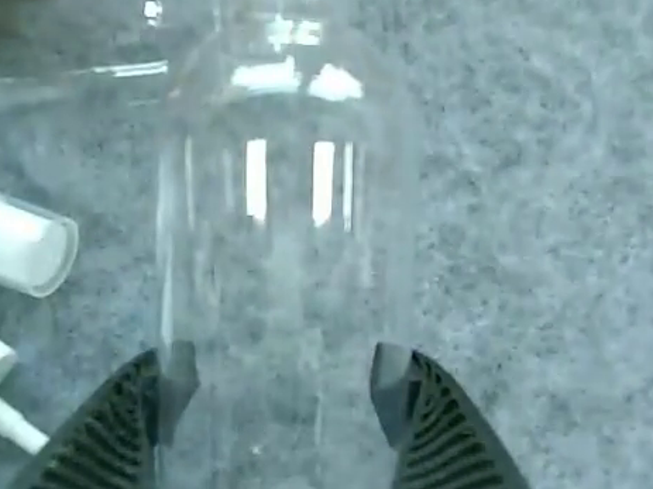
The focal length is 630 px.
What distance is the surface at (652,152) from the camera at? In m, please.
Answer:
0.161 m
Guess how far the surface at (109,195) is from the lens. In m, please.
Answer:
0.144 m
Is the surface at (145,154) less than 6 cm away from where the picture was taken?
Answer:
No
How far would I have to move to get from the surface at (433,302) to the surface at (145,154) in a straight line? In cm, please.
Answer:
7.5 cm
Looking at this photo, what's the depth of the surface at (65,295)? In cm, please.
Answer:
13.8 cm
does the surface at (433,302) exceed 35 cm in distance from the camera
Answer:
No
